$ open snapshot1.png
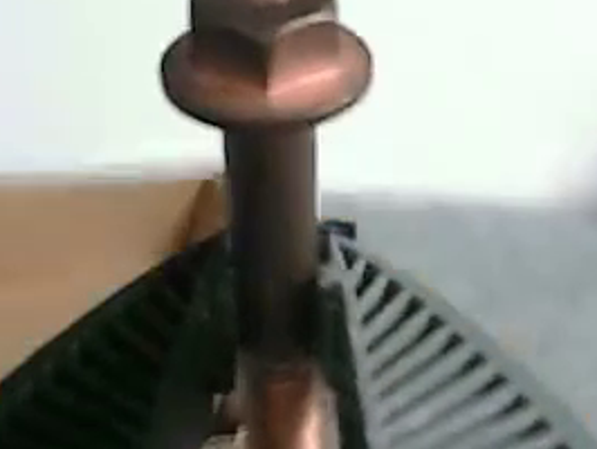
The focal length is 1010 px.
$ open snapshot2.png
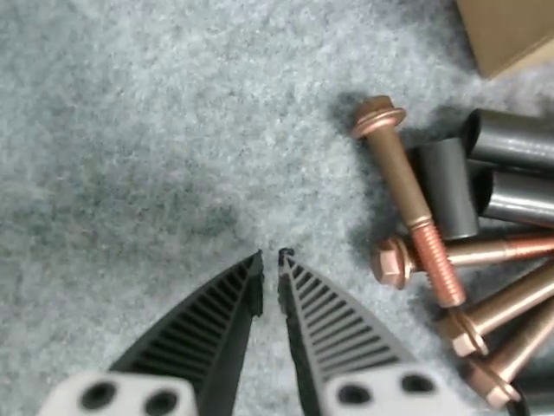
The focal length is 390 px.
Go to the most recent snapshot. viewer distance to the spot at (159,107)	158 millimeters.
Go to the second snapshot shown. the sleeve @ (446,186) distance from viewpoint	135 millimeters.
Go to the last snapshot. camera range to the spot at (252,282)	121 millimeters.
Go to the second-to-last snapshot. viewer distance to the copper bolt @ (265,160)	114 millimeters.
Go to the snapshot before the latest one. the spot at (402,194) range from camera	580 millimeters.
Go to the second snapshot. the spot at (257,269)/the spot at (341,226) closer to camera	The spot at (257,269).
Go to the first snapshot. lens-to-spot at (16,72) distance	463 millimeters.
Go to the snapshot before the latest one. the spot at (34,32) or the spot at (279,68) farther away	The spot at (34,32).
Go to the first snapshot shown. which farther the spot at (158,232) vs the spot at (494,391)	The spot at (158,232).
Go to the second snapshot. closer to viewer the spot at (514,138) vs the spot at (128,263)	The spot at (514,138).
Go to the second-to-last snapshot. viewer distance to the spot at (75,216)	399 millimeters.
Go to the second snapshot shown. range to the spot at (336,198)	152 millimeters.
